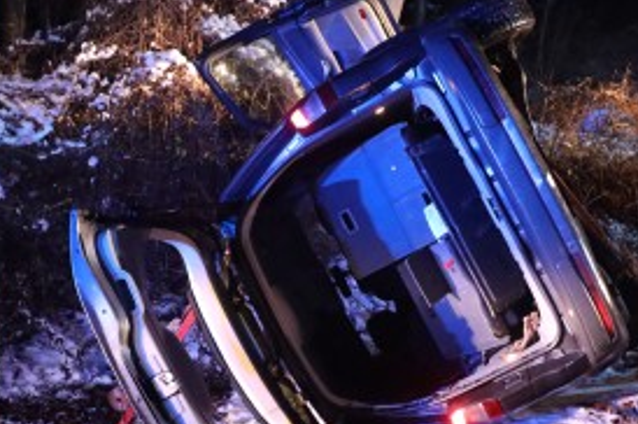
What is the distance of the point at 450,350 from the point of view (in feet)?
23.0

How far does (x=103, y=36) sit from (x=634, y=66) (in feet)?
74.2

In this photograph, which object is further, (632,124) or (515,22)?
(632,124)

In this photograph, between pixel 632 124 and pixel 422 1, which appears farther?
pixel 422 1

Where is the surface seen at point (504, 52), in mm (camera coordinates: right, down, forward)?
(979, -837, 6353)

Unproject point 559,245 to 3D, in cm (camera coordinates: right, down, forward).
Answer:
(115, 16, 565)

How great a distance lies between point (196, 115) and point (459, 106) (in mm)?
4152

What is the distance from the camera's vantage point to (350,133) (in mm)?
6449

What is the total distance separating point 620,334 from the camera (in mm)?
5656

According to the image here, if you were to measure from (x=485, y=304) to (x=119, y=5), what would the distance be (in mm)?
4775

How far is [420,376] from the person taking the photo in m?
7.08

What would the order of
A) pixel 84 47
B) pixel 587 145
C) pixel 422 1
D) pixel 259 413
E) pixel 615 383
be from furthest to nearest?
pixel 422 1 → pixel 587 145 → pixel 84 47 → pixel 615 383 → pixel 259 413

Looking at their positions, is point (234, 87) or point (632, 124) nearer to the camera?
point (234, 87)

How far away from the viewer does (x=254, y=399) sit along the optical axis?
19.0 ft

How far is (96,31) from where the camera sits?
10.2 metres

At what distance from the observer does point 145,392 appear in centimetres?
516

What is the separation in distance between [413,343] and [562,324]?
5.51 feet

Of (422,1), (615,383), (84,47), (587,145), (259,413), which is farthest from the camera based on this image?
(422,1)

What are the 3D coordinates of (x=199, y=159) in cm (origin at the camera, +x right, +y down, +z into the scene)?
(-96, -42, 961)

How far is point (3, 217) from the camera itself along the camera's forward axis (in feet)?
29.8

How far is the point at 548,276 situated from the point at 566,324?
25 cm

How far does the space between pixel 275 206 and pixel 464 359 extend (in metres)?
1.44

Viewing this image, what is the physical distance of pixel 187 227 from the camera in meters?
5.85
